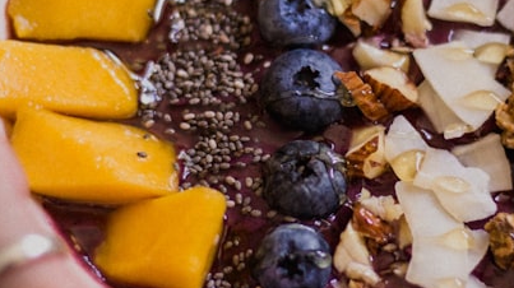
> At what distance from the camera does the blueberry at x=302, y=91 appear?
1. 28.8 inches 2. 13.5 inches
2.
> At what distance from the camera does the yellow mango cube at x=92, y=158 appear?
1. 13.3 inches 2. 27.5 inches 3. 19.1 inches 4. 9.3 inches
1.
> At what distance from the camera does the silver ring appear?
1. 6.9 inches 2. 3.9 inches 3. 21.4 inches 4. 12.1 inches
4.
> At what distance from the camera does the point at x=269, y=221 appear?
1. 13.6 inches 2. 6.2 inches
1.
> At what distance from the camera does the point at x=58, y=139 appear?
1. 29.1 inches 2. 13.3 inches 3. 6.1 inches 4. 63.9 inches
2.
